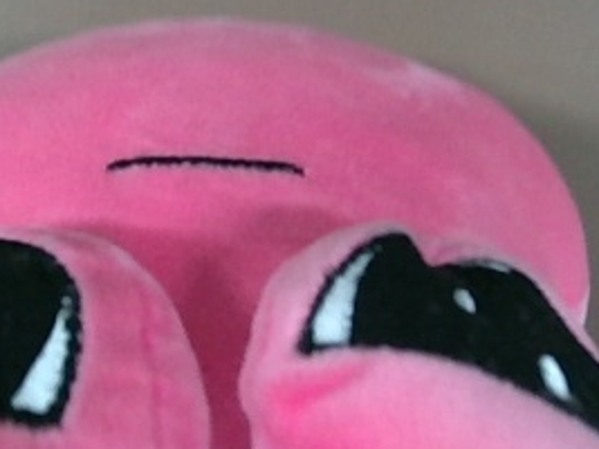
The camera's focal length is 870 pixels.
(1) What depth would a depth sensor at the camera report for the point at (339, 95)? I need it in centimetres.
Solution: 18.5
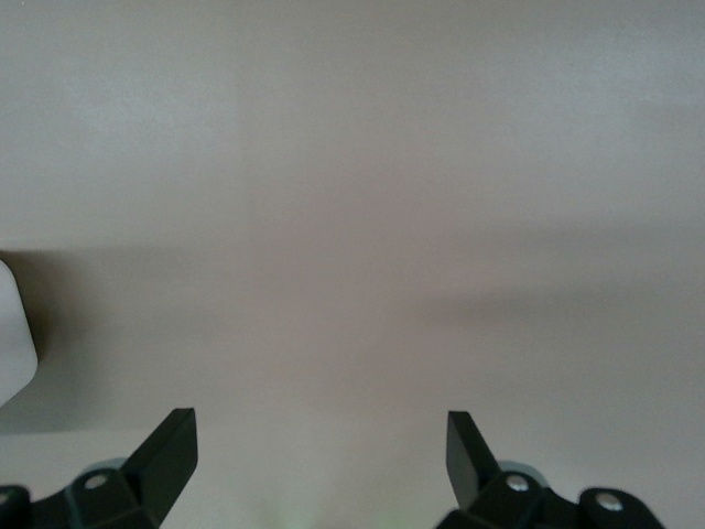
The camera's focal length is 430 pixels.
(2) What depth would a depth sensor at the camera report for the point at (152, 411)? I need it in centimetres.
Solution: 60.6
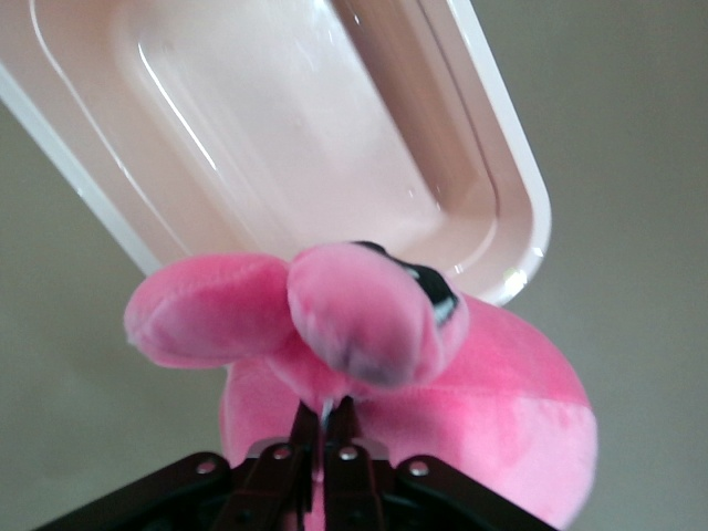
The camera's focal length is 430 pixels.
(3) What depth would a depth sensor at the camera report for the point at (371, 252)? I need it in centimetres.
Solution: 16.0
